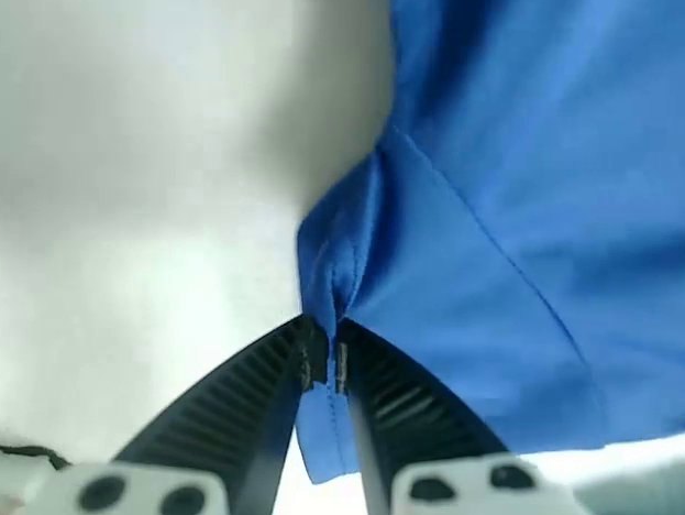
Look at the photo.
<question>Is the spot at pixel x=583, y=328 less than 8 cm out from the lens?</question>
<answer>nope</answer>
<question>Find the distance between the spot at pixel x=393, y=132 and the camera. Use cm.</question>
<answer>13.8 cm</answer>
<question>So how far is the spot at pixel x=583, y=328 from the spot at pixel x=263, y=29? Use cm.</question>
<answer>13.1 cm</answer>
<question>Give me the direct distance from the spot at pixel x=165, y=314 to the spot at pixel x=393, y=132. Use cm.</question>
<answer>8.9 cm</answer>
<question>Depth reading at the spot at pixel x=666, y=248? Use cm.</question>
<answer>15.1 cm</answer>
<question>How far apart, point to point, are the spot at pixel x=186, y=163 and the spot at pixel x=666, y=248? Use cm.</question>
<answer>14.6 cm</answer>
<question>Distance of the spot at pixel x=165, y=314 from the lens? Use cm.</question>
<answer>15.7 cm</answer>
